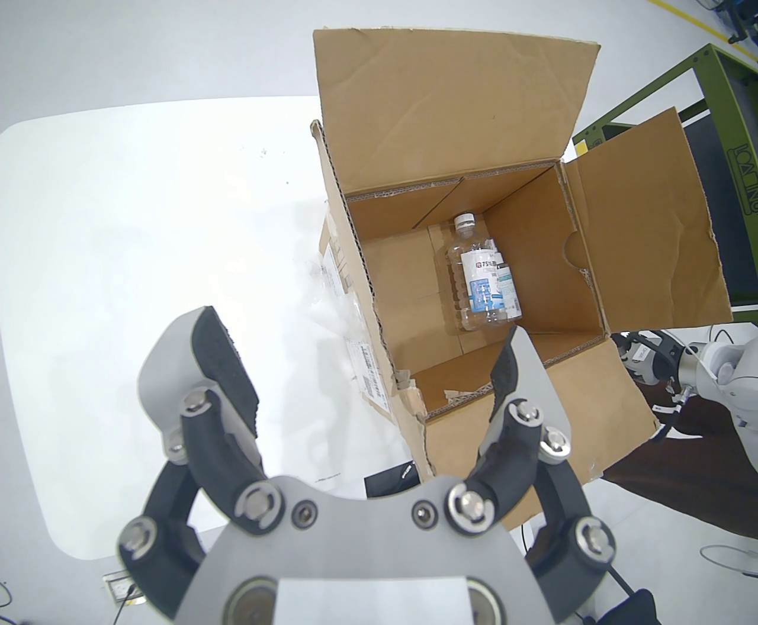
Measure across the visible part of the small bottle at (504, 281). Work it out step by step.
True span ~ 11.0 cm
Edges: (497, 252), (514, 317)
Span in the image = sqrt((514 - 497)**2 + (317 - 252)**2) = 67 px
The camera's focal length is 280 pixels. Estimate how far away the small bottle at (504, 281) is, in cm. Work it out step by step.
Depth = focal length * true span / span in the image = 280 * 11.0 / 67 = 46.0 cm
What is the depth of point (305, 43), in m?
1.108
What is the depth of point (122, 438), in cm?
34.1
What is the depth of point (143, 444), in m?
0.347
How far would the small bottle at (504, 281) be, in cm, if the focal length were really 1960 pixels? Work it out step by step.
Depth = focal length * true span / span in the image = 1960 * 11.0 / 67 = 321.8 cm
